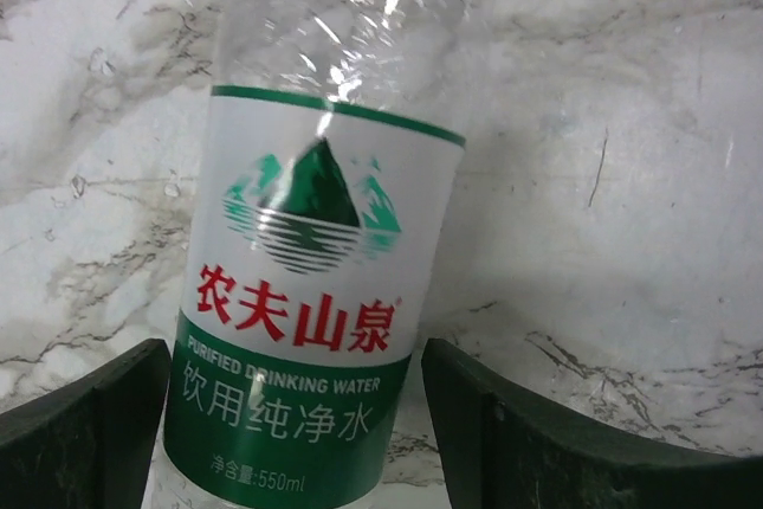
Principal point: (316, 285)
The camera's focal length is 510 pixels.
Tell me the coordinates of the bottle in the camera's frame of reference, where the axes are x forward, y right, z down, in cm.
(10.5, 0.4, -2.8)
What are the components, in cm, of the vector that starts at the fingertips and ends at the dark green label? Use camera axes x forward, y right, z down.
(-3.3, -0.1, 1.3)
